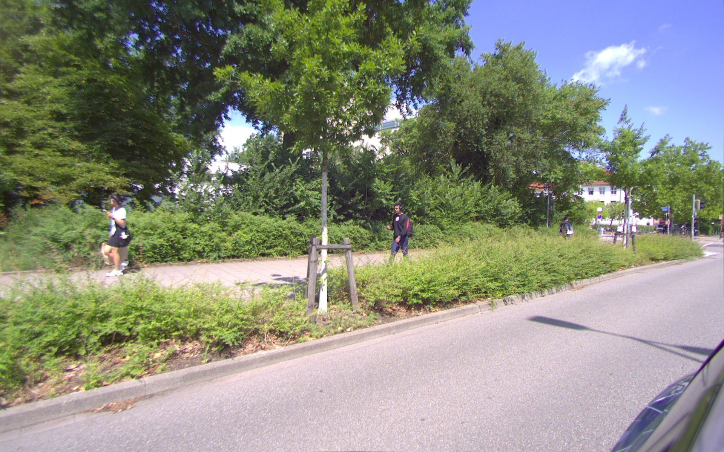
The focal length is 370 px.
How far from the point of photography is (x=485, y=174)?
77.9ft

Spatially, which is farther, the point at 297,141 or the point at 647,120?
the point at 647,120

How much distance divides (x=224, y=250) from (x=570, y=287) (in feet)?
28.5

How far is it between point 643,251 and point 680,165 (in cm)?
4373

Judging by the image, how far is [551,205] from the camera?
23.9 metres

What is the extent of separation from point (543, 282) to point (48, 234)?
10728 millimetres

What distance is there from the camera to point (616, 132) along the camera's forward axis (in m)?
13.6

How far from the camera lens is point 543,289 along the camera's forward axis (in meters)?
7.94

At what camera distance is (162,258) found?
923 cm

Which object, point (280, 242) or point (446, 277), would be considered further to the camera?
point (280, 242)

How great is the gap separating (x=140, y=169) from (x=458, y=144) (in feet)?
59.6

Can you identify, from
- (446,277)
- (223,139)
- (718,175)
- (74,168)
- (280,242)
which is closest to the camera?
(446,277)

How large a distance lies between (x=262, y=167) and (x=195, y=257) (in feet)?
16.9

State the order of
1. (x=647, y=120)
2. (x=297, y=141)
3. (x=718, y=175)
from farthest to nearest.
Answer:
1. (x=718, y=175)
2. (x=647, y=120)
3. (x=297, y=141)

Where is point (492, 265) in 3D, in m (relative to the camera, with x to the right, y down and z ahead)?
(2.68, 0.84, 7.40)

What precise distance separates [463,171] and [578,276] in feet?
49.5

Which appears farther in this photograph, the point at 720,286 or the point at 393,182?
the point at 393,182

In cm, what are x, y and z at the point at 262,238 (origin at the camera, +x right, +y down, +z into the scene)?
(-272, 46, 1077)

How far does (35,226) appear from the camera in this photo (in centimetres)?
883

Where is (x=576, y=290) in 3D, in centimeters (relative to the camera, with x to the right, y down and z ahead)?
(491, 148, 839)

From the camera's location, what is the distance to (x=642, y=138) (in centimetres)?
1380

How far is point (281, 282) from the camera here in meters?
7.64

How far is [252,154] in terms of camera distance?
473 inches
